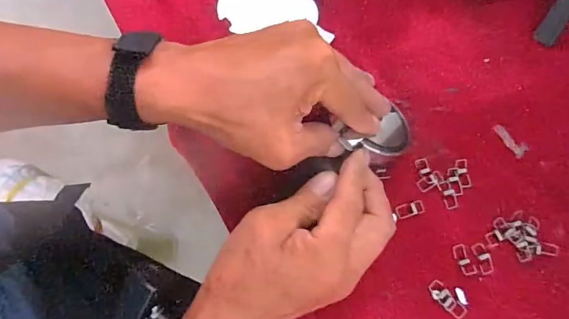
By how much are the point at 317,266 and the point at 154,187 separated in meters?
0.850

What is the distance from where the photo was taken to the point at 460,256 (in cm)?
33.7

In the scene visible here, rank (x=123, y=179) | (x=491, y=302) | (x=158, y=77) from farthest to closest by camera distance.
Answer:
(x=123, y=179), (x=491, y=302), (x=158, y=77)

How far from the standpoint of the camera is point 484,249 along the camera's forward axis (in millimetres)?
338

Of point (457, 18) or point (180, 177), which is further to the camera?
point (180, 177)

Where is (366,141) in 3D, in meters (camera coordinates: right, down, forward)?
(0.061, -0.014, 0.306)

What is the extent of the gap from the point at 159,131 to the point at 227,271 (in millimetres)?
853

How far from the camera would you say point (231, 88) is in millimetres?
237

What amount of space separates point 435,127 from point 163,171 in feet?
2.671

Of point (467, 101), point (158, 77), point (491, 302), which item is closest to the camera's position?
point (158, 77)

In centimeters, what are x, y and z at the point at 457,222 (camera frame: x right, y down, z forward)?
(14.4, 5.2, 34.3)

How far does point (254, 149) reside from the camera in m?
0.252

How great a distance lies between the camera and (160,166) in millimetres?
1046

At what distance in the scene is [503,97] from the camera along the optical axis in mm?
372

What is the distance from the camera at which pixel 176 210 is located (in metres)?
1.023

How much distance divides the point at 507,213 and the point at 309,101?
0.211 m

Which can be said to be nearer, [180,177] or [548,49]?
[548,49]

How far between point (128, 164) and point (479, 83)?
878 millimetres

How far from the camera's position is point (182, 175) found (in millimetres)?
1046

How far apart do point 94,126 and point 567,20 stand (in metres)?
0.990

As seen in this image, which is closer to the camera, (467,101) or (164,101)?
(164,101)

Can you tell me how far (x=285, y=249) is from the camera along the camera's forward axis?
0.261 meters

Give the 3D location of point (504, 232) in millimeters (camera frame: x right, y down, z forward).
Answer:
(182, 60, 341)
